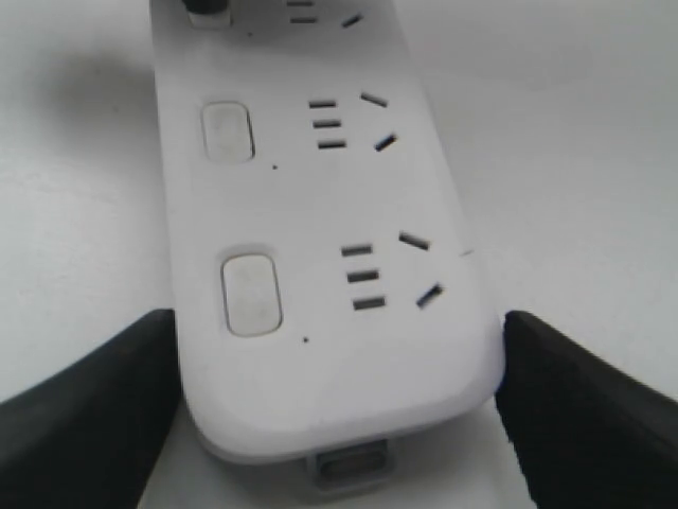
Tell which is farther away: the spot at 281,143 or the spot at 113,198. spot at 113,198
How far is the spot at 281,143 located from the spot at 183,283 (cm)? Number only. 4.2
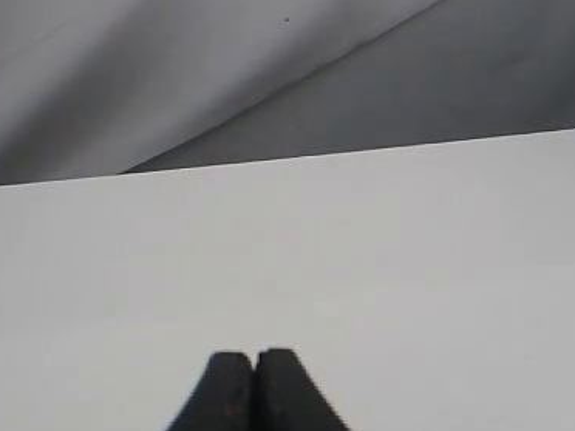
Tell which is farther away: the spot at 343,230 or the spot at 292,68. spot at 292,68
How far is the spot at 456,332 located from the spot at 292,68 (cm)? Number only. 59.0
